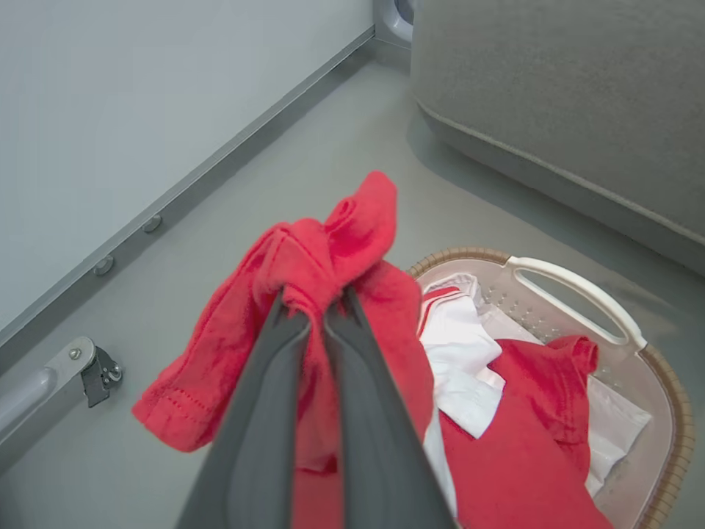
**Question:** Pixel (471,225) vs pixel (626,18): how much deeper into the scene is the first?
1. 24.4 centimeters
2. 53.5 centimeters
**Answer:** 1

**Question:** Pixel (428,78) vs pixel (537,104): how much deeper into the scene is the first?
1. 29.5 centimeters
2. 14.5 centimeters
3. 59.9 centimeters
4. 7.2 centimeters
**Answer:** 4

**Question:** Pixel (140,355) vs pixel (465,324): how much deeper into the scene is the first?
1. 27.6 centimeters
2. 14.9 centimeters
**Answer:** 2

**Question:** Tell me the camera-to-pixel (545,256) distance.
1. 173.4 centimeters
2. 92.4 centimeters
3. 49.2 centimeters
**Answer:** 3

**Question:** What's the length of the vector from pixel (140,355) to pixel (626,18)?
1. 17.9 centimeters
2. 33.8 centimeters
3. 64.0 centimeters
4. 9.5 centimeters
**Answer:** 3

